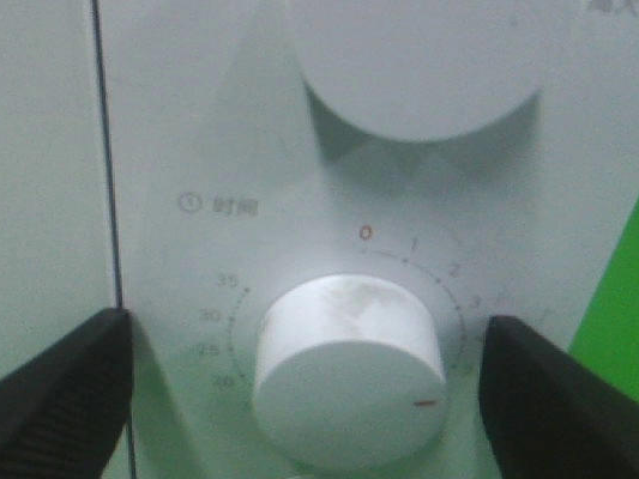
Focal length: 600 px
<question>Please give distance of the surface at (612,8) from the surface at (526,453).
A) 75 mm
B) 313 mm
C) 37 mm
D) 153 mm</question>
<answer>A) 75 mm</answer>
<question>Let me know the depth of the surface at (529,303).
A) 121 mm
B) 76 mm</question>
<answer>A) 121 mm</answer>
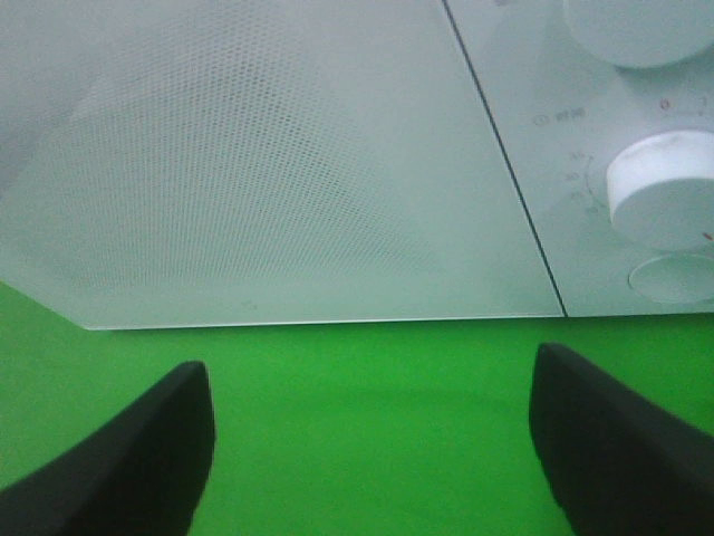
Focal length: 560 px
<question>Please give distance of the surface at (549,76) from the surface at (599,505).
A) 164 mm
B) 108 mm
C) 46 mm
D) 70 mm</question>
<answer>B) 108 mm</answer>
<question>Let me know the depth of the surface at (245,176).
A) 216 mm
B) 377 mm
C) 659 mm
D) 1152 mm</question>
<answer>A) 216 mm</answer>
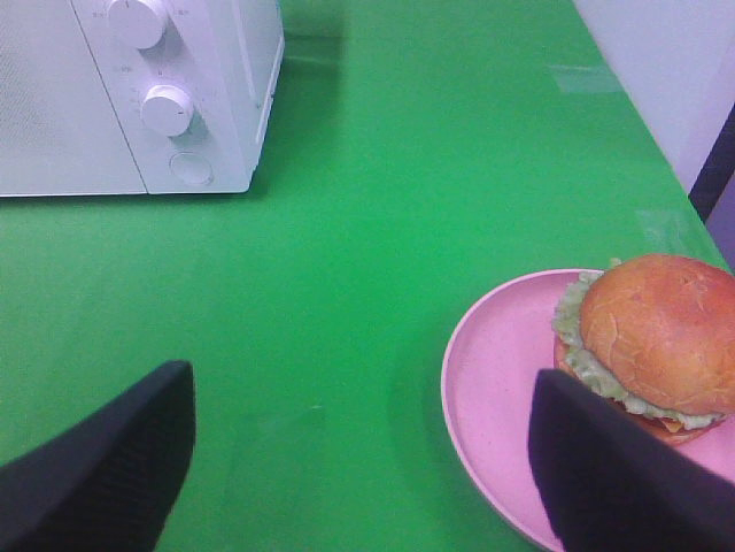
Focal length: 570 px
<question>Please give distance of the surface at (267,277) from the surface at (223,62).
A) 168 mm
B) 337 mm</question>
<answer>A) 168 mm</answer>
<question>Let me know the depth of the surface at (564,363).
A) 568 mm
B) 363 mm</question>
<answer>B) 363 mm</answer>
